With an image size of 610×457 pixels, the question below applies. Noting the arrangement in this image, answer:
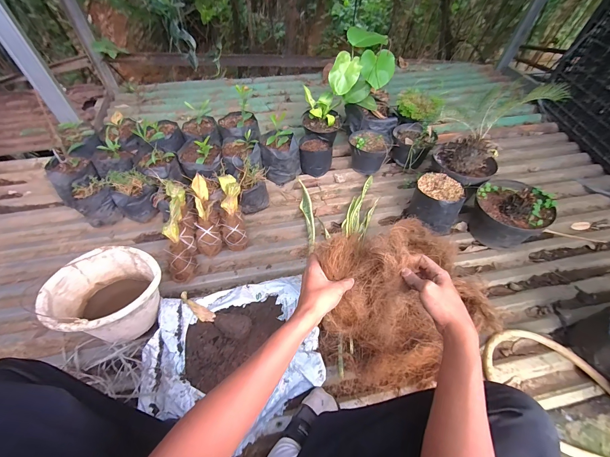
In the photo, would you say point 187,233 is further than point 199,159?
No

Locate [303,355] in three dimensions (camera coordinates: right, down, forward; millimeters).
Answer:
(-4, 305, 676)

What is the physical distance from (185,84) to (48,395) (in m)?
1.648

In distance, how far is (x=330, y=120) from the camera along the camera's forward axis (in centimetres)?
115.5

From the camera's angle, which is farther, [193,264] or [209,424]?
[193,264]

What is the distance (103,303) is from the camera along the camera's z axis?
792mm

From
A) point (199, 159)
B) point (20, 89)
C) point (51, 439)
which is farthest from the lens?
point (20, 89)

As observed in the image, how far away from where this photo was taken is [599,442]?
2.006 ft

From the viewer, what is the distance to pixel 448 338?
396 millimetres

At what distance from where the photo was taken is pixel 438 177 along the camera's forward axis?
92.5cm

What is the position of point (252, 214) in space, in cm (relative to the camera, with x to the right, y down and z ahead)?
(-19.1, -5.0, 103.1)

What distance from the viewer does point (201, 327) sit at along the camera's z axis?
0.719m

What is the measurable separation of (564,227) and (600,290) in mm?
273

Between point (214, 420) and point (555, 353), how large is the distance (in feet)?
2.850

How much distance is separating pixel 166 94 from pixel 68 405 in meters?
1.559

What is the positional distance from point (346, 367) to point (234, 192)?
59.1cm

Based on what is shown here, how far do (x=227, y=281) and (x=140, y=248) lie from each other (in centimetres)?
32.5

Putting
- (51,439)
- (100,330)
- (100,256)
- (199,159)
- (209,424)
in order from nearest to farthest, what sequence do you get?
(209,424)
(51,439)
(100,330)
(100,256)
(199,159)

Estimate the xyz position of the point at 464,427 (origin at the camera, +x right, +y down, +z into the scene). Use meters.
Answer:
(0.187, 0.233, 0.328)

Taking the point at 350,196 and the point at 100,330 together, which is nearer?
the point at 100,330

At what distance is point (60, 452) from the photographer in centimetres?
37.4

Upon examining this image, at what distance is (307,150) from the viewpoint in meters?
1.147

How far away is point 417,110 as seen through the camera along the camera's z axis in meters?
1.156
